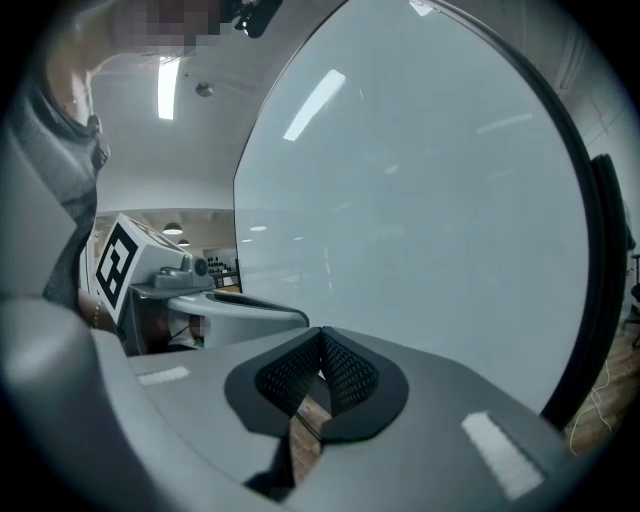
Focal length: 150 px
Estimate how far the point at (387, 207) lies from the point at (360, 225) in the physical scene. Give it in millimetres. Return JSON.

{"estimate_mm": 43}

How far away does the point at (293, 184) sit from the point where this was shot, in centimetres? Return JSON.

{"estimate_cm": 31.1}

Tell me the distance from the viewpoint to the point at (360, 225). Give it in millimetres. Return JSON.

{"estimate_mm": 192}

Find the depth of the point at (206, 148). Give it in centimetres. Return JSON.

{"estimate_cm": 167.3}

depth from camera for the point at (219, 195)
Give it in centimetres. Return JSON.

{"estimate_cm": 236.4}

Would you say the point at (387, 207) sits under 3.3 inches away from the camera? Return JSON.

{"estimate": false}

